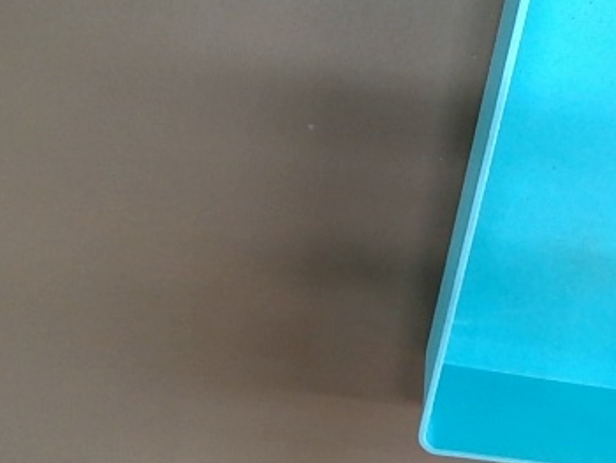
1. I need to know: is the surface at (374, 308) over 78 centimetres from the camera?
no
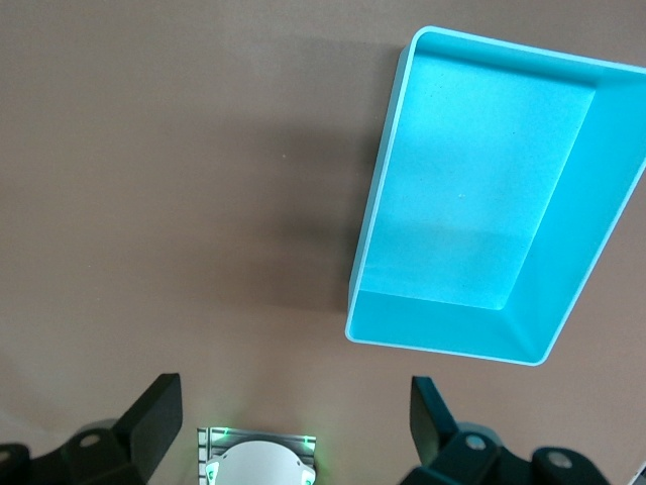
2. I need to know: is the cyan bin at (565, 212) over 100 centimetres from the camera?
no
